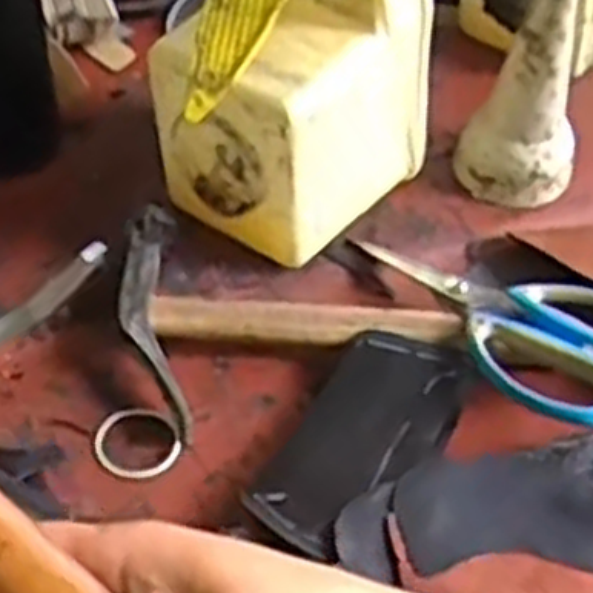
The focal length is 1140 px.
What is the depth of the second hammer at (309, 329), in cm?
61.8
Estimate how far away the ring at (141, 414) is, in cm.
58.0
